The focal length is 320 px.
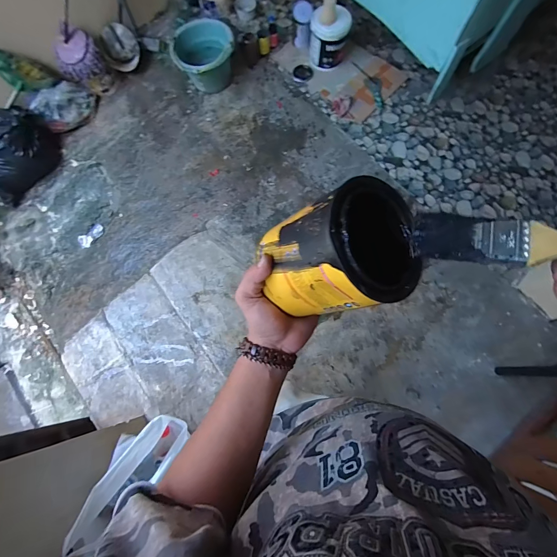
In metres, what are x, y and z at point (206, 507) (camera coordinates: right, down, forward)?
(-0.061, 0.196, 0.271)

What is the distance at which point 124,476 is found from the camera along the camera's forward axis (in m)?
0.731

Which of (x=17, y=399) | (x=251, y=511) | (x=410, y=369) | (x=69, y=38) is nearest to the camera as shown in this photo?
(x=251, y=511)

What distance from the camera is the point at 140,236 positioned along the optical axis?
1.502 m

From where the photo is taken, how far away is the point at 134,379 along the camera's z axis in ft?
4.535

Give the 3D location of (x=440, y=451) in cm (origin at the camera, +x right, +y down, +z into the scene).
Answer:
(14.0, 14.9, 27.3)

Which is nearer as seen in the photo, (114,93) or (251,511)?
(251,511)

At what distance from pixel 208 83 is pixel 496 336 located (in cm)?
166.7

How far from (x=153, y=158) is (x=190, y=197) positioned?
0.297 metres

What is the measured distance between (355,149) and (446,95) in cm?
54.0

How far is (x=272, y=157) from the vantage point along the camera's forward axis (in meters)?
1.491

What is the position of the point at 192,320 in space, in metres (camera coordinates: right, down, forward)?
(-0.370, 0.181, 1.355)

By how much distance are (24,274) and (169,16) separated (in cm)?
155.6

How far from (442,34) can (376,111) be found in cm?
35.8

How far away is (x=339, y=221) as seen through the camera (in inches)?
9.61

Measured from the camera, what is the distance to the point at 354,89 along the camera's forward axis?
1548mm

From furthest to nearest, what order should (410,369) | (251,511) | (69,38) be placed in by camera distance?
1. (69,38)
2. (410,369)
3. (251,511)

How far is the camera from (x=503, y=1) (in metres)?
1.192

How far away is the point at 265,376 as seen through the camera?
32.8cm

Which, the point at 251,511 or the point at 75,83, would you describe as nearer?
the point at 251,511

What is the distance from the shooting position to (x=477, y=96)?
154.1cm

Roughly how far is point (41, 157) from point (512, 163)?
2214mm
